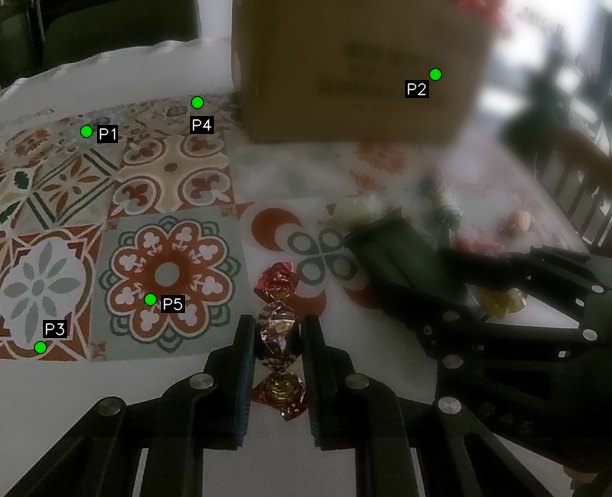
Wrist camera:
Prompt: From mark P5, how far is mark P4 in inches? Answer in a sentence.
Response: The 3D distance between mark P5 and mark P4 comes to 9.1 in.

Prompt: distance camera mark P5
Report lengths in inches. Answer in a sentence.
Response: The depth of mark P5 is 5.8 in.

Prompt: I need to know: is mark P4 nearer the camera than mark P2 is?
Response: no

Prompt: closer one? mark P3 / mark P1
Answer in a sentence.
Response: Depth-wise, of mark P3 and mark P1, the nearer is mark P3.

